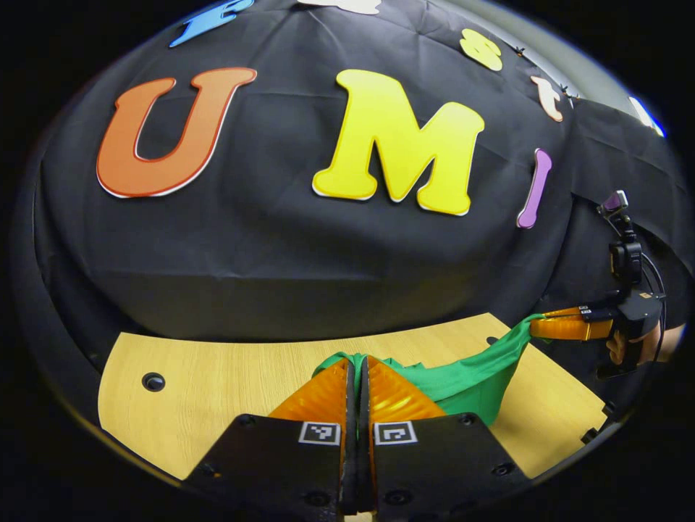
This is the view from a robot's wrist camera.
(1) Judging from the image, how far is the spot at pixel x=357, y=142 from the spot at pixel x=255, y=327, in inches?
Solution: 16.8 inches
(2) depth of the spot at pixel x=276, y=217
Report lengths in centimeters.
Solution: 35.1 centimeters
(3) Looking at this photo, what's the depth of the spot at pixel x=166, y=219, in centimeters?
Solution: 28.7 centimeters
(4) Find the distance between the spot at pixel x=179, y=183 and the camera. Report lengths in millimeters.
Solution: 277 millimeters
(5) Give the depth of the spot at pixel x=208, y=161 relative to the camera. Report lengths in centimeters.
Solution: 28.2 centimeters
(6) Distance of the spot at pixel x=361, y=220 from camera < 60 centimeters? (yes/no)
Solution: yes
